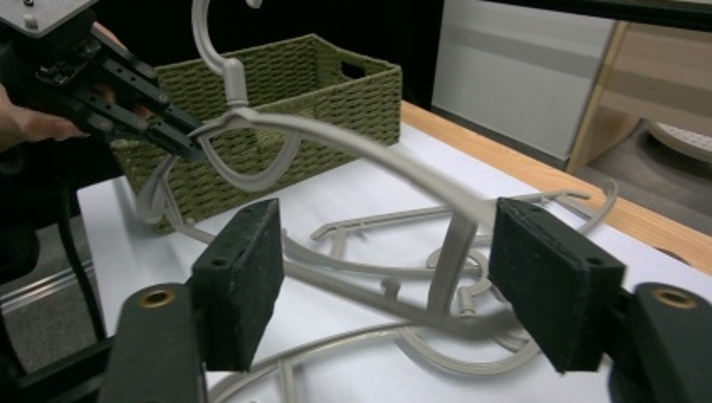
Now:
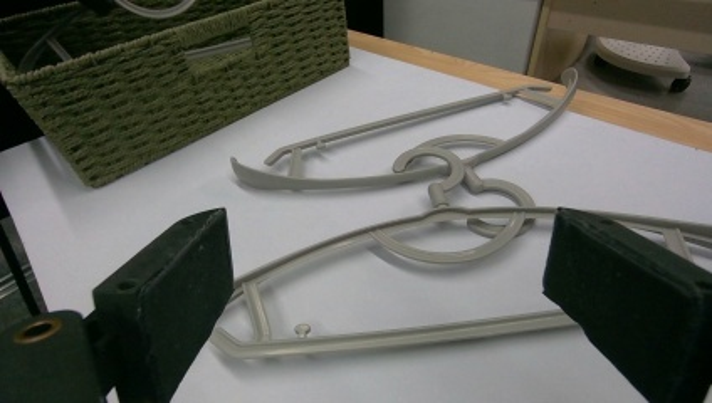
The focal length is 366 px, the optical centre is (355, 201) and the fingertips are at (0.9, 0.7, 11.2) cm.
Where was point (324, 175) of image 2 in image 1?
[363, 259]
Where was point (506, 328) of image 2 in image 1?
out of view
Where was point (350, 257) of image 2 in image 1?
[376, 347]
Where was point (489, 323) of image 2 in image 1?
out of view
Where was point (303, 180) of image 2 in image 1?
[343, 262]
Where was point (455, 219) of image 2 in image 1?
[480, 328]
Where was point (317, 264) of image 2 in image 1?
[346, 348]
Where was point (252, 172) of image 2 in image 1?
[299, 247]
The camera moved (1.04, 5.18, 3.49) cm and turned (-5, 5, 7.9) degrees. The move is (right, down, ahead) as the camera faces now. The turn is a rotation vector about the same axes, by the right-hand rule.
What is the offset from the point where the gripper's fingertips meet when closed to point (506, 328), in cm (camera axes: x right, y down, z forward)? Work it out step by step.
Match in image 1: out of view, so can't triangulate
Depth ~ 22.8 cm
Right of the camera = (x - centre x) * depth / focal length = (506 - 355) * 22.8 / 366 = 9.4 cm
Down from the camera = (y - centre y) * depth / focal length = (328 - 201) * 22.8 / 366 = 7.9 cm
Offset = (right, down, depth) - fingertips = (9.4, 7.9, 22.8) - (0.9, 0.7, 11.2) = (8.5, 7.2, 11.6) cm
Would closing now pinch that exact spot? no
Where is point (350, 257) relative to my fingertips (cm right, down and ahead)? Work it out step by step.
Match in image 1: (376, 347)
Lens distortion: small
Corrected for the turn = (376, 347) rotated by (5, -5, -7.9) degrees = (361, 309)
Shift in y = 309 - 257 = 52 px
Pixels from centre = 309 - 201 = 108 px
Depth = (focal length * move down - pixels from centre * move ahead) / shift = (366 * 5.18 - 108 * 3.49) / 52 = (1895.88 - 376.92) / 52 = 1518.96 / 52 = 29.2 cm
Right of the camera = (x - centre x) * depth / focal length = (350 - 355) * 29.2 / 366 = -0.4 cm
Down from the camera = (y - centre y) * depth / focal length = (257 - 201) * 29.2 / 366 = 4.5 cm
Offset = (right, down, depth) - fingertips = (-0.4, 4.5, 29.2) - (0.9, 0.7, 11.2) = (-1.3, 3.8, 18.0) cm
Would closing now pinch that exact spot? no
